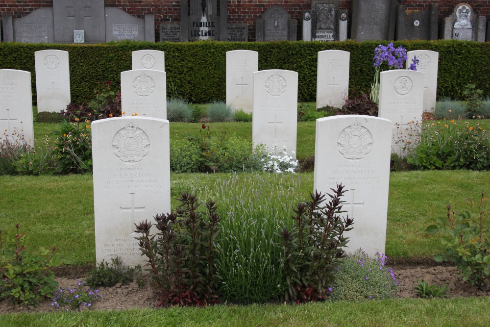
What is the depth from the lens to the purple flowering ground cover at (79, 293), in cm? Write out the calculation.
Opposite edges: (53, 306), (97, 289)
Actual size across the line of sight: about 35.5 cm
Size in the image = sqrt((97 - 53)^2 + (306 - 289)^2) = 47 px
Focal length: about 510 px
Distance from the camera = focal length * actual size / size in the image = 510 * 35.5 / 47 = 385.2 cm
